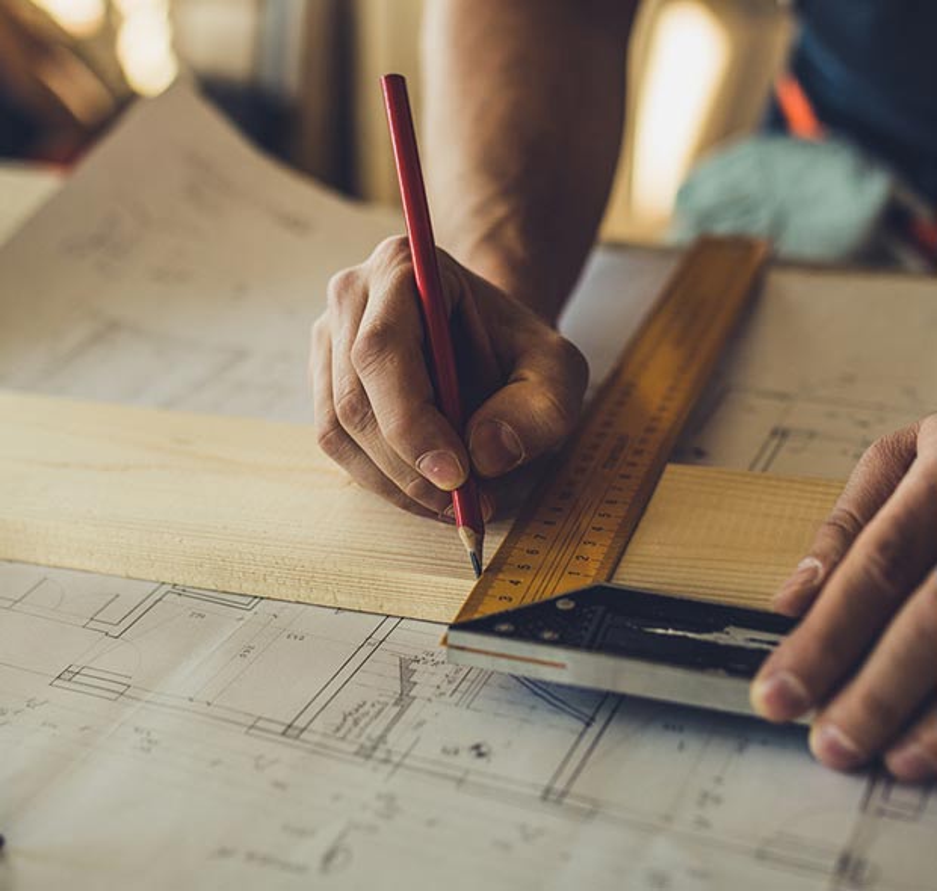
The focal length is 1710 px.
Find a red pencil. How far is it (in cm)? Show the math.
Position in the image: (431, 296)
Edge pixels: (390, 74), (481, 573)
Span in the image = √((481 − 390)² + (573 − 74)²) = 507 px
True span ≈ 16.5 cm
Distance from the camera = focal length × true span ÷ span in the image = 1710 × 16.5 ÷ 507 = 55.7 cm
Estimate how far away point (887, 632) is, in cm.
46.8
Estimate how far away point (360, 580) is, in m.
0.559
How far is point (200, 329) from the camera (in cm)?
78.7
